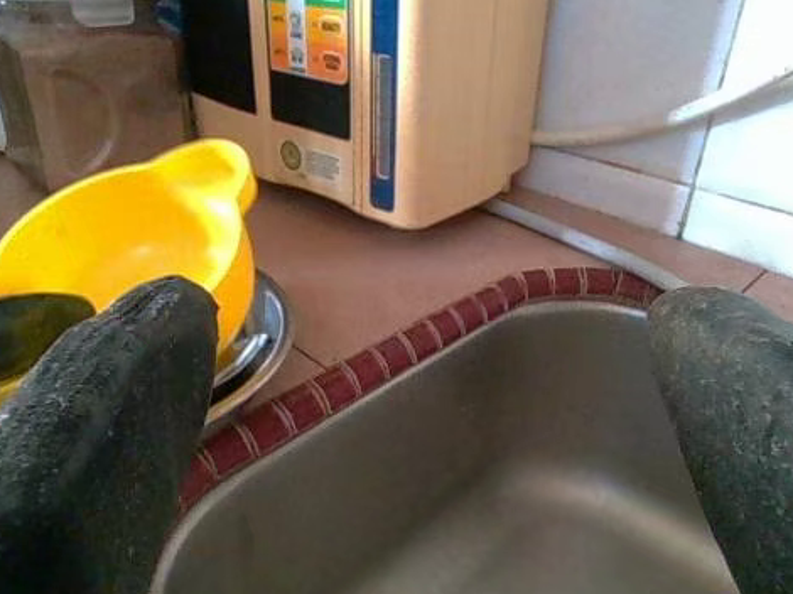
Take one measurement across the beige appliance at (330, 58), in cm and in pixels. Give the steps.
Physical size ~ 24.0 cm
Edge pixels: (188, 58), (539, 58)
Apparent size = 539 - 188 = 351 px
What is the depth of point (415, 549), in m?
0.376
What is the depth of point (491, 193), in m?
0.432
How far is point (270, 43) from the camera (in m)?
0.406
